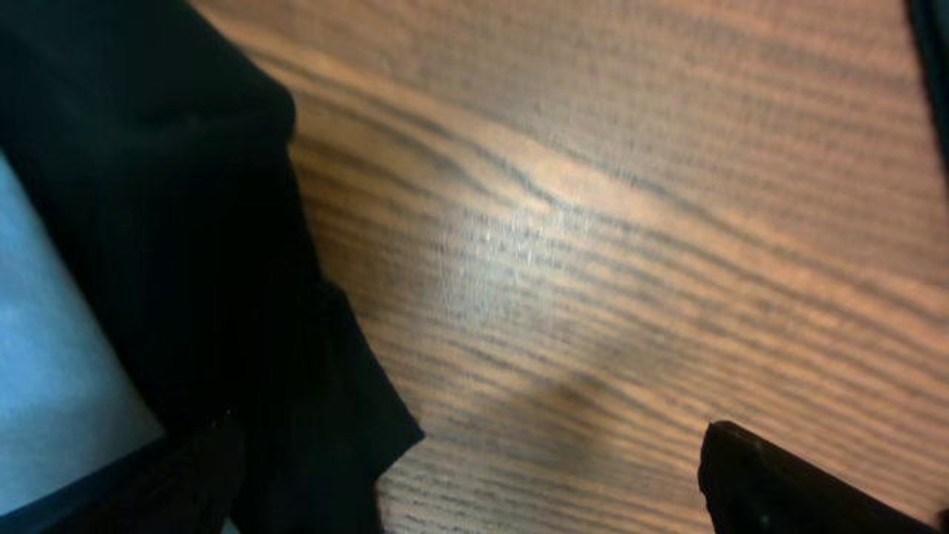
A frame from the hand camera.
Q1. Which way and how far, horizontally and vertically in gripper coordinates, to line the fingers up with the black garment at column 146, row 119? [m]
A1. 0.075 metres to the left, 0.055 metres up

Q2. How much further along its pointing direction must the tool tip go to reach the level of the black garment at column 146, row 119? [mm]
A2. roughly 42 millimetres

